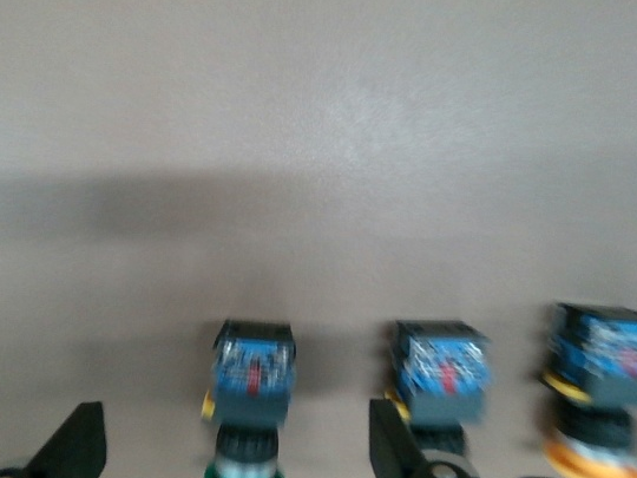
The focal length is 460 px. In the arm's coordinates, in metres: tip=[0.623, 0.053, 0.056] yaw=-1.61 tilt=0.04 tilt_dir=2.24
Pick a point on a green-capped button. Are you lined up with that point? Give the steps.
Green-capped button: at (250, 411)
Spot straight below the gripper: (242, 379)
Offset right in the picture ≈ 0.004 m
Offset up in the picture ≈ -0.014 m
Picture right, in the arm's axes = (cos(yaw), sin(yaw)) = (cos(-1.61), sin(-1.61)) = (-0.039, -0.999)
Picture up, in the arm's axes = (-sin(yaw), cos(yaw)) = (0.999, -0.039)
Move = offset right · picture right + offset up · picture up = 0.004 · (-0.039, -0.999) + (-0.014) · (0.999, -0.039) = (-0.014, -0.003) m
New position = tip + move = (0.623, 0.053) + (-0.014, -0.003) = (0.609, 0.050) m
Length of the move = √((-0.014)² + (-0.003)²) = 0.014 m
Lined up (within 0.02 m)? 0.014 < 0.02, so yes
